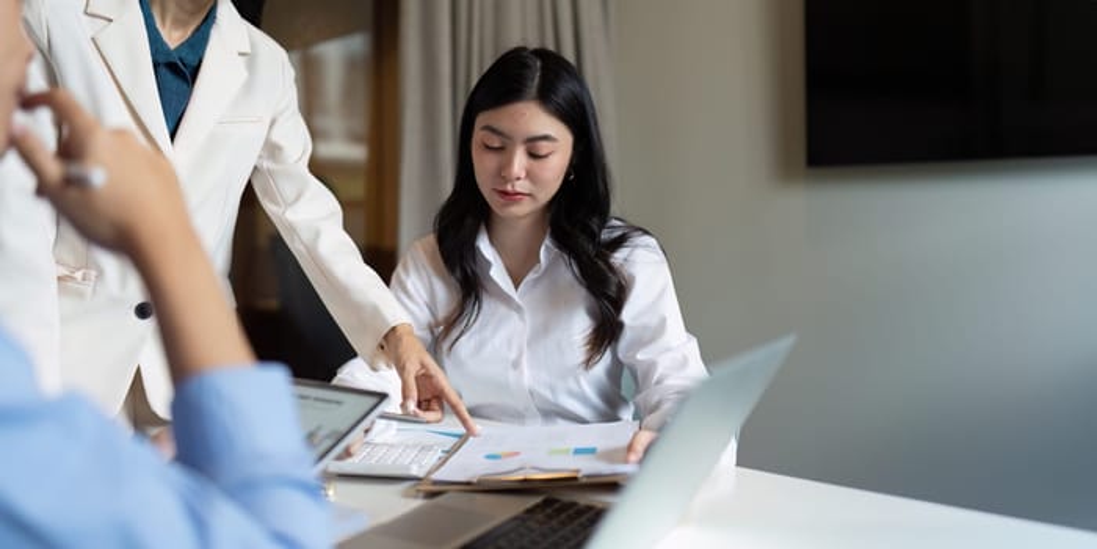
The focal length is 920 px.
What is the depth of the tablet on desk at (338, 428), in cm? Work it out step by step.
Edge pixels: (294, 397), (387, 397)
Real size ≈ 8.5 cm
Size in pixels = 387 − 294 = 93 px
Depth = focal length × real size / size in pixels = 920 × 8.5 / 93 = 84.1 cm
